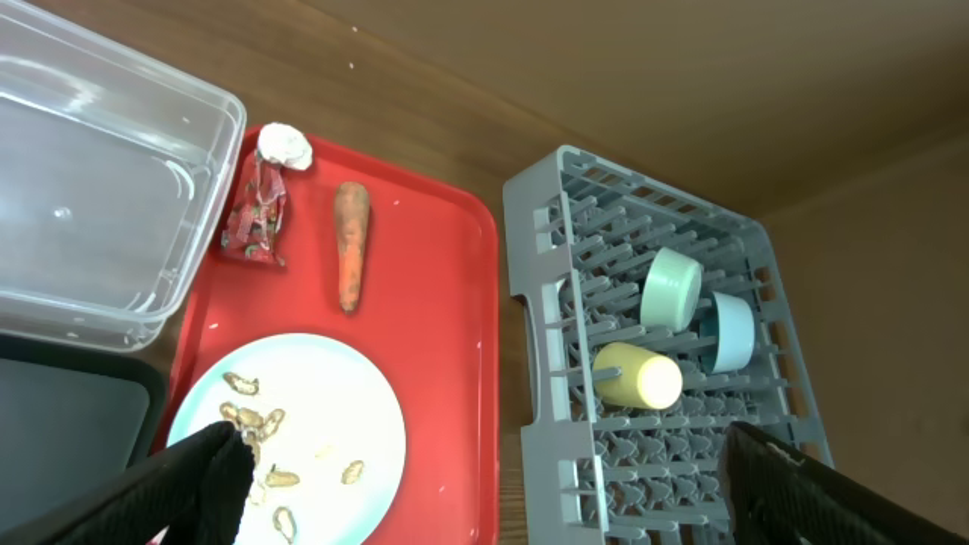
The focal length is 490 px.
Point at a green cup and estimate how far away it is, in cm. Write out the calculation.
Position in the image: (671, 288)
Endpoints: (662, 328), (681, 253)
Apparent span = √((681 − 662)² + (328 − 253)²) = 77 px
Actual span ≈ 9.9 cm
Distance from the camera = focal length × actual span / apparent span = 490 × 9.9 / 77 = 63.0 cm
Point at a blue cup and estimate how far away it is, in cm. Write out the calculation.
Position in the image: (732, 329)
Endpoints: (724, 295), (730, 370)
Apparent span = √((730 − 724)² + (370 − 295)²) = 75 px
Actual span ≈ 10.0 cm
Distance from the camera = focal length × actual span / apparent span = 490 × 10.0 / 75 = 65.3 cm
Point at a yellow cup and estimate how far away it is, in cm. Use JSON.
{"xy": [639, 376], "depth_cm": 51.8}
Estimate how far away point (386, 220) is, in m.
0.531
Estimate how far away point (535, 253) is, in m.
0.571
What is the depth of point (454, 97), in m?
0.661
